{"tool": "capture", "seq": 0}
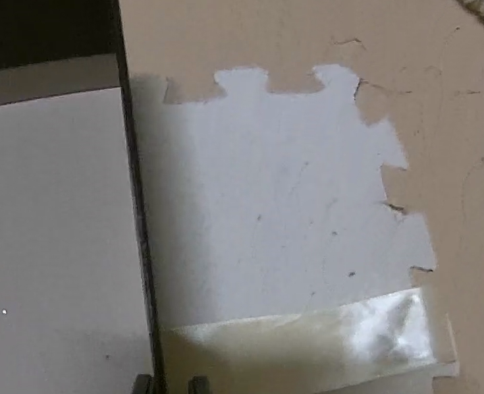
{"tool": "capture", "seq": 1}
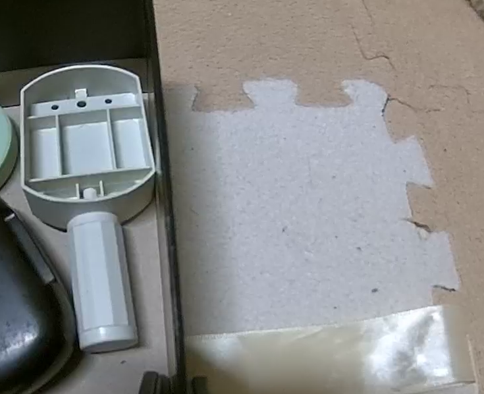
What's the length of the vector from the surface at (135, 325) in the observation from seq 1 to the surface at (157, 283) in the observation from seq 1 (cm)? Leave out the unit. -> 2.4
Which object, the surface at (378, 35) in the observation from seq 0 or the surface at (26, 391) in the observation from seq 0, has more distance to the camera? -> surface at (378, 35) in the observation from seq 0
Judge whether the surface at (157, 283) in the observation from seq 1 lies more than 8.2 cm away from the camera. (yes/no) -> Yes
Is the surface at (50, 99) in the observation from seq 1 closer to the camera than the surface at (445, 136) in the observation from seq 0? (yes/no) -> Yes
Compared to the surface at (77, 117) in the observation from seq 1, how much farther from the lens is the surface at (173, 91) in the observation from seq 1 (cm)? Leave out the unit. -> 3.3
